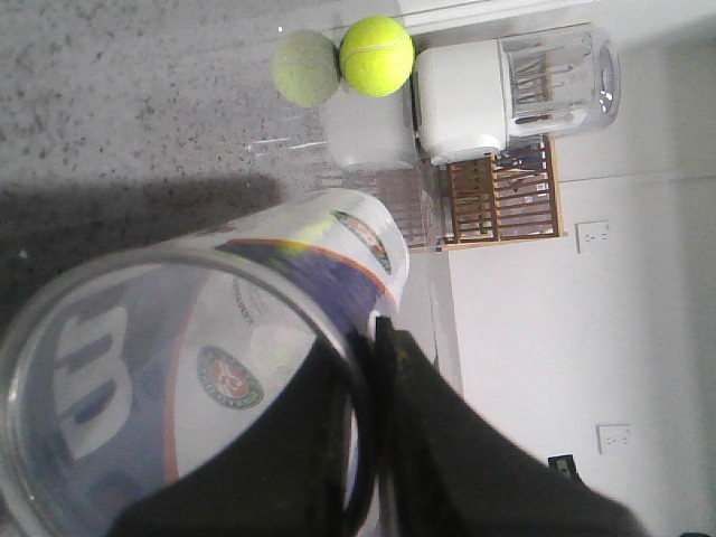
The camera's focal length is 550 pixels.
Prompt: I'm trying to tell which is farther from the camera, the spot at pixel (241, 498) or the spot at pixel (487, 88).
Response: spot at pixel (487, 88)

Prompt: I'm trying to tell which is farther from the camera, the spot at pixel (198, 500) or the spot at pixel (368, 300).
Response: spot at pixel (368, 300)

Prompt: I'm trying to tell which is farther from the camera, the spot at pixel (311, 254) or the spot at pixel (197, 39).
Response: spot at pixel (197, 39)

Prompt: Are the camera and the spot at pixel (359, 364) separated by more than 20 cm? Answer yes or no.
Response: no

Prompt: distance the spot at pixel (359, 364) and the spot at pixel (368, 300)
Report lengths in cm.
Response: 5.1

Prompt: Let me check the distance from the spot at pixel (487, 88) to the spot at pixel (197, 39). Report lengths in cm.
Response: 70.9

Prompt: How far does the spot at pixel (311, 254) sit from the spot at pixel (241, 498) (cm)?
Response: 8.5

